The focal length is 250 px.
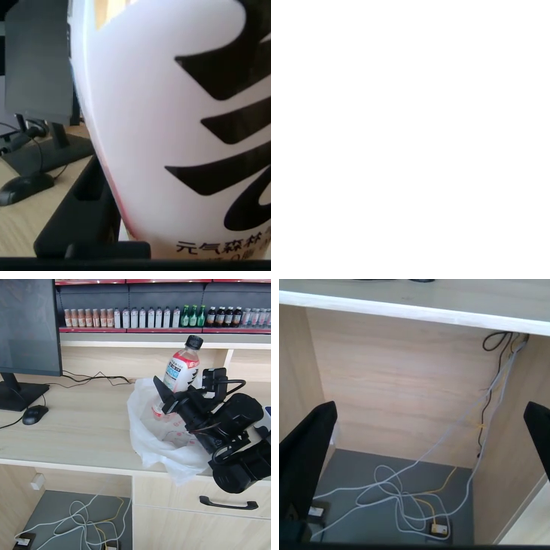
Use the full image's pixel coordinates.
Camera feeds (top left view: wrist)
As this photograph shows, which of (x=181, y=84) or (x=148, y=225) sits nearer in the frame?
(x=181, y=84)

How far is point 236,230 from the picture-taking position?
68mm

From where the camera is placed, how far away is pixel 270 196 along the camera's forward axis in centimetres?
6.2

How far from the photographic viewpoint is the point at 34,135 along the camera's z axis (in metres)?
0.82

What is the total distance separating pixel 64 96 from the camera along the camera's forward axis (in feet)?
1.46

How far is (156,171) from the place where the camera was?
0.06 meters

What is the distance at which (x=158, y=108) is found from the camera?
51 mm

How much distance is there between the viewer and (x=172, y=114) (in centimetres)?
5.1

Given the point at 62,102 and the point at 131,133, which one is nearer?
the point at 131,133

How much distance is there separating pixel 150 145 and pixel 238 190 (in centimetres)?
2.6

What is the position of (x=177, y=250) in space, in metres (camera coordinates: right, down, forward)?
(0.013, 0.036, 0.075)

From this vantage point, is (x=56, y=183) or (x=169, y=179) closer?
(x=169, y=179)

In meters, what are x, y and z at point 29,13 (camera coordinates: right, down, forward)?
(-0.232, -0.273, 0.583)

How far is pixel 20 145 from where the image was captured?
2.506 feet

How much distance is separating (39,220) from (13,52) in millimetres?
515

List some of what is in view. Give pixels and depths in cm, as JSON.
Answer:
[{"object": "bottle", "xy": [220, 129], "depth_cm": 5.1}, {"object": "monitor", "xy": [40, 68], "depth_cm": 52.8}]

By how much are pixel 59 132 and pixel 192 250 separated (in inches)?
23.15
